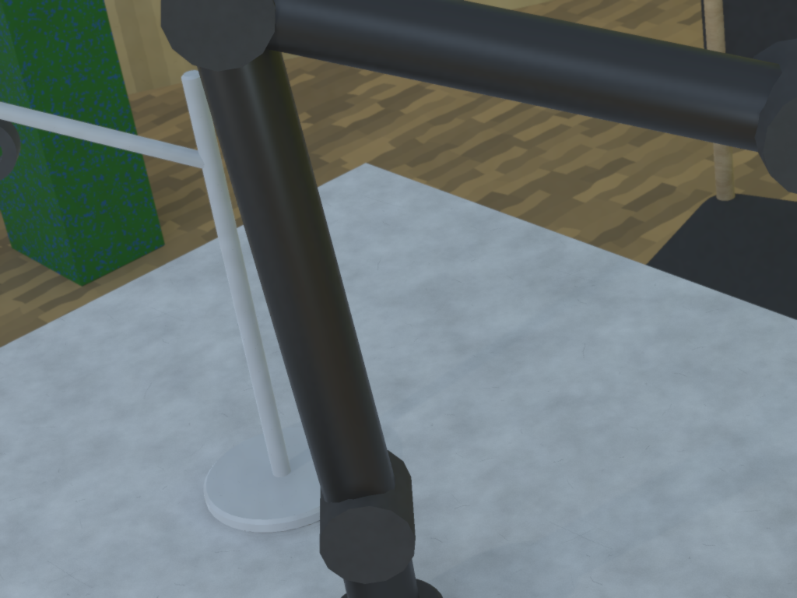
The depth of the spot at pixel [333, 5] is 1.0 m.
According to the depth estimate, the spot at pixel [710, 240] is 2.5 m from the camera.
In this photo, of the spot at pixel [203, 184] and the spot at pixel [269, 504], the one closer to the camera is the spot at pixel [269, 504].
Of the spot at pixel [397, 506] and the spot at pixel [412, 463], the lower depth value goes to the spot at pixel [397, 506].
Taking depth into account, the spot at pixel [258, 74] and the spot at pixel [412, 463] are 0.5 m apart.
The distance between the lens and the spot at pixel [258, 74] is 1.0 m.
